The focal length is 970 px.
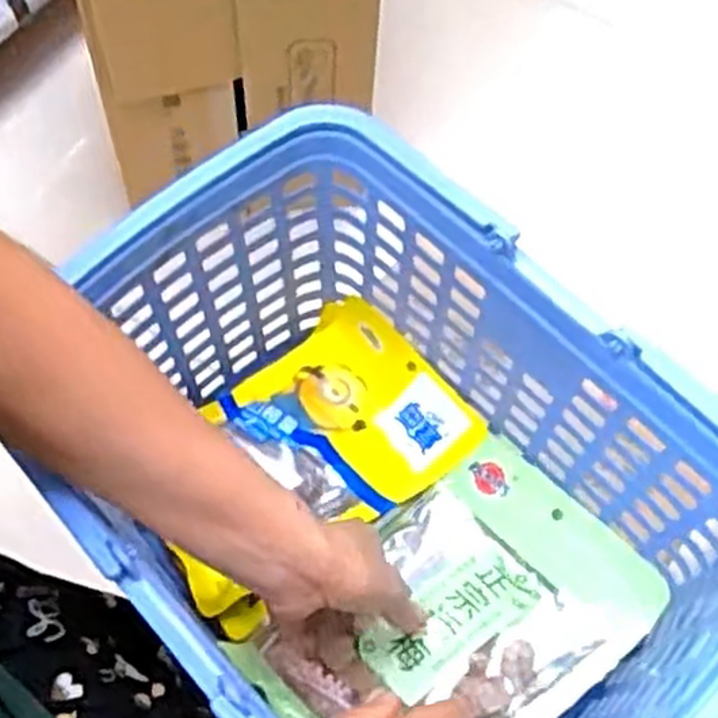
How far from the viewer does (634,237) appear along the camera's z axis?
6.300ft

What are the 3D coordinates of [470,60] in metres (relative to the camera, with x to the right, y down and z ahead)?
(0.211, -0.566, 1.875)

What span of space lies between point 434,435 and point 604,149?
4.481 ft

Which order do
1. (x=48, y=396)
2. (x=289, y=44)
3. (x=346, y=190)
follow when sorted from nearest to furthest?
1. (x=48, y=396)
2. (x=346, y=190)
3. (x=289, y=44)

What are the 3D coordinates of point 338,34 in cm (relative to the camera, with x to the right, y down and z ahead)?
(-2.4, -36.1, 109.3)

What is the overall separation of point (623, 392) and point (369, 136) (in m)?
0.209

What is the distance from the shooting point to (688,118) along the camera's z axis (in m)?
1.897

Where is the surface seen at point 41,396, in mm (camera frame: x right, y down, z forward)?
(-136, 16, 408)

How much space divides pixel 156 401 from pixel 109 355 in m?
0.034

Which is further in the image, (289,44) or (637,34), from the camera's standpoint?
(637,34)

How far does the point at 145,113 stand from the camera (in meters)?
1.146

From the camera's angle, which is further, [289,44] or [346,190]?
[289,44]

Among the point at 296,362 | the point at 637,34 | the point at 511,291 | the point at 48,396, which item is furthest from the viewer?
the point at 637,34

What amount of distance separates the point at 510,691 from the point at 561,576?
0.088 meters

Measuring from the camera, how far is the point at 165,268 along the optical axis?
0.592m

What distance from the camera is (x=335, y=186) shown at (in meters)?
0.621

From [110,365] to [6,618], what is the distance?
169 mm

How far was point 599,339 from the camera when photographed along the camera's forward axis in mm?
525

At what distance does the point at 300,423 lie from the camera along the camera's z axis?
690 mm

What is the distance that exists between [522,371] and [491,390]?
6.1 centimetres

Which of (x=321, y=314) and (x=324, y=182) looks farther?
(x=321, y=314)

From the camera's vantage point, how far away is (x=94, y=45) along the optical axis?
107.8cm

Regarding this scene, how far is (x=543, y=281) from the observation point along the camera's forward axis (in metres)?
0.548
